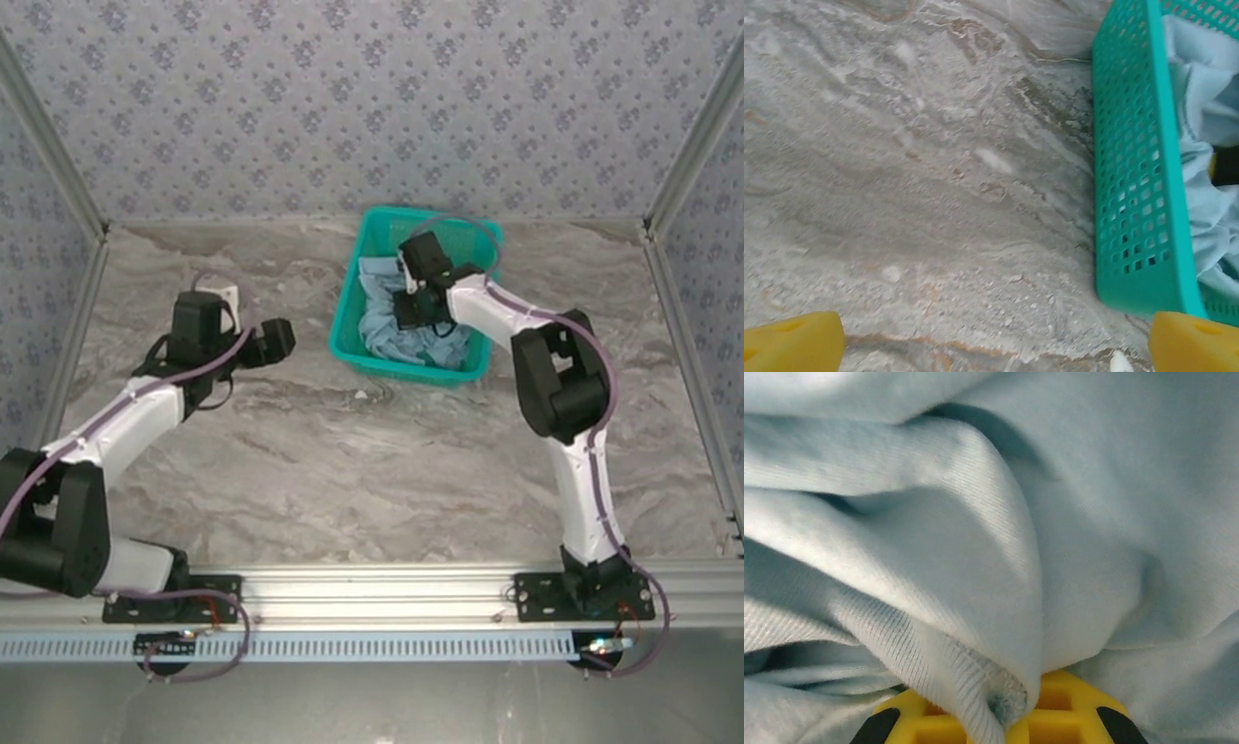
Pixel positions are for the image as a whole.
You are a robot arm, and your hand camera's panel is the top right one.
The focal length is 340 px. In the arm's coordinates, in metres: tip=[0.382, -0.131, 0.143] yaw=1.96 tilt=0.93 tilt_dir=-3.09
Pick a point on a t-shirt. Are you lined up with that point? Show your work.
T-shirt: pixel (1221, 213)
Spot straight below the gripper: (909, 341)
Error right in the picture ≈ 0.193 m
Error up in the picture ≈ 0.083 m
Picture right, in the arm's axes = (cos(yaw), sin(yaw)) = (cos(1.96), sin(1.96)) = (-0.379, 0.925)
Picture up, in the arm's axes = (-sin(yaw), cos(yaw)) = (-0.925, -0.379)
Move = error right * picture right + error up * picture up = 0.193 * (-0.379, 0.925) + 0.083 * (-0.925, -0.379) = (-0.150, 0.147) m
New position = tip + move = (0.382, -0.131) + (-0.150, 0.147) = (0.232, 0.016) m
Length of the move = sqrt((-0.150)^2 + 0.147^2) = 0.210 m
Lined up (within 0.02 m)? 0.210 >= 0.02, so no
